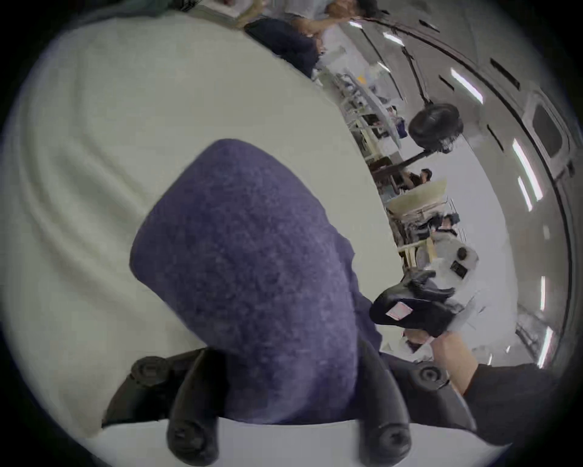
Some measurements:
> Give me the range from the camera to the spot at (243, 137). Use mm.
~213 mm
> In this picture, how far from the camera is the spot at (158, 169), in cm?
~12.1 cm
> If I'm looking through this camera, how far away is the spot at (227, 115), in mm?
~206 mm
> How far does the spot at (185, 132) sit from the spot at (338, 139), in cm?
~57.5 cm
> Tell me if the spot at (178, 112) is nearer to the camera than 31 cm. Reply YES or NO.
YES
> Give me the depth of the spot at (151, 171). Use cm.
~11.6 cm
